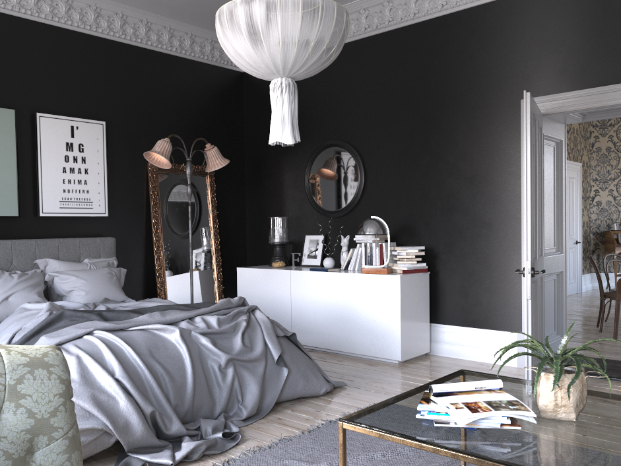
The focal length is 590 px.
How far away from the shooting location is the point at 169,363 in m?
3.89

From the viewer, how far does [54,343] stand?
12.1 feet

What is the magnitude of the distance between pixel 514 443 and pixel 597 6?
14.4 feet

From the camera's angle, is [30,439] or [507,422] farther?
[507,422]

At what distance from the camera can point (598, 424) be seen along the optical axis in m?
2.32

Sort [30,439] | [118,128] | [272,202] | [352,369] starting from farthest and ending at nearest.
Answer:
[272,202] → [118,128] → [352,369] → [30,439]

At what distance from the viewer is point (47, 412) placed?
1937 mm

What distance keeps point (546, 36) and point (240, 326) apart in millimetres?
3787

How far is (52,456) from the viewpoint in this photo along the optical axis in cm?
194

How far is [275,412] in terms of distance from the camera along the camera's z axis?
4319mm

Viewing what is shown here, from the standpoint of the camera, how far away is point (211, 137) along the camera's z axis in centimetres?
769

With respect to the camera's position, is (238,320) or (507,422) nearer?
(507,422)

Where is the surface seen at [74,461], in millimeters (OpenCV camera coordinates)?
(-812, 786, 1986)

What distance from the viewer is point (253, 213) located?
316 inches

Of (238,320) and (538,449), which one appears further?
(238,320)

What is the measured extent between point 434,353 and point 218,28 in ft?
13.6

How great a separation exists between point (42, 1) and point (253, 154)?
3086 millimetres

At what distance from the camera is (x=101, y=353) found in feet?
12.0

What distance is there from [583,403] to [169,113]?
6003mm

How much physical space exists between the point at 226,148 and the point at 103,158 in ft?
6.07

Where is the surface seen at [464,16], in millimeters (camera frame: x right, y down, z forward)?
(1543, -2167, 5918)

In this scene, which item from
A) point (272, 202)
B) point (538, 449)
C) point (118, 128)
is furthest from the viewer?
point (272, 202)

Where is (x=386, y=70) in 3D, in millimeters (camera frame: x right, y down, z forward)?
(842, -1798, 6550)
